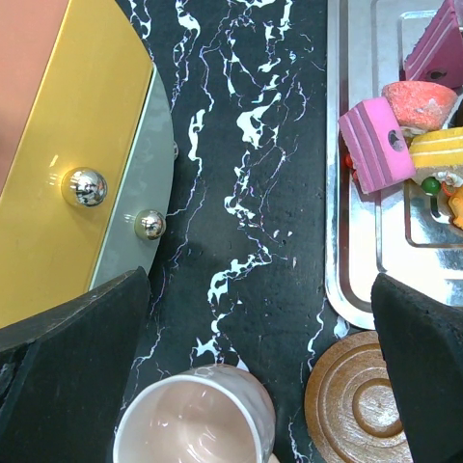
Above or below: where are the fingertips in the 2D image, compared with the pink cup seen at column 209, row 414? The fingertips appear above the pink cup seen at column 209, row 414 in the 2D image.
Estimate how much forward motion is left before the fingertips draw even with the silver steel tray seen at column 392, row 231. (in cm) Looks like 11.7 centimetres.
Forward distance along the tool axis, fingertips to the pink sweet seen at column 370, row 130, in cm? About 15.6 centimetres.
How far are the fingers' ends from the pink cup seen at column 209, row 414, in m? 0.190 metres away.
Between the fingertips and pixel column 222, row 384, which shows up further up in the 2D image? The fingertips are further up in the 2D image.
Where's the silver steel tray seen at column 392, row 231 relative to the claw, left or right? From what I can see, right.
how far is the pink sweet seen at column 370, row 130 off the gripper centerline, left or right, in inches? Should be 3.2 inches right.
